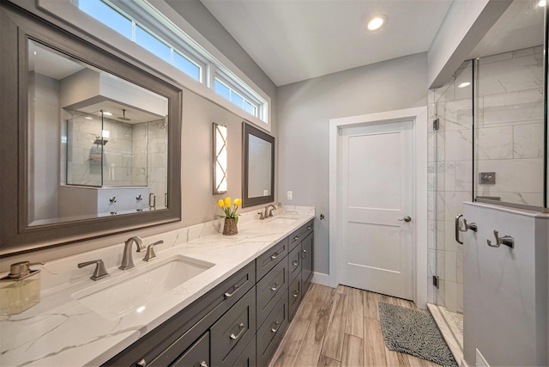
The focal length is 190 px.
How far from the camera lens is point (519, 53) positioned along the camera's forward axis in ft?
3.88

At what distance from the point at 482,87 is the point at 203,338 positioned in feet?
7.92

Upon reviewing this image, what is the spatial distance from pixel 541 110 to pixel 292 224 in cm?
175

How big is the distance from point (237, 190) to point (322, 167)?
1.20 m

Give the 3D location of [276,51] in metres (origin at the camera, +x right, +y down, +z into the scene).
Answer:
(0.02, -1.46, 2.14)

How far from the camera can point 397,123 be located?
7.45 ft

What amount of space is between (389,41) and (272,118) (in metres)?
1.51

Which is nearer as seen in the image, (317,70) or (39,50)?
(39,50)

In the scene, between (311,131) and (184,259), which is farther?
(311,131)

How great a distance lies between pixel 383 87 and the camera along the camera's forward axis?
7.45ft

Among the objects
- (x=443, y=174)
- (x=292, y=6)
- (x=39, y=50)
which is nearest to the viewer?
(x=39, y=50)

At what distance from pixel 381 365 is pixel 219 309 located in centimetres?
138

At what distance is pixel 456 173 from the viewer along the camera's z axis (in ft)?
6.20

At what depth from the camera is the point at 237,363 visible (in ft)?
3.43

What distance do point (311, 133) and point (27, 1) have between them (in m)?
2.40

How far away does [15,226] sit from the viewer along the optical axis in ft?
2.43

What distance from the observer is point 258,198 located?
238 cm

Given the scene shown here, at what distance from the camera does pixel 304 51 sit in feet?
6.96

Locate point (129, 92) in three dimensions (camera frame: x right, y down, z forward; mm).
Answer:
(-847, -533, 1129)

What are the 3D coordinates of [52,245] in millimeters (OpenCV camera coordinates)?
(-957, 266, 831)

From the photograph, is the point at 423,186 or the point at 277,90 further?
the point at 277,90

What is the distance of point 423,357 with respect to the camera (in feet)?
4.84

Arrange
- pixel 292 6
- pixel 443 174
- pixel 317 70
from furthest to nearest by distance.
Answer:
pixel 317 70 > pixel 443 174 > pixel 292 6
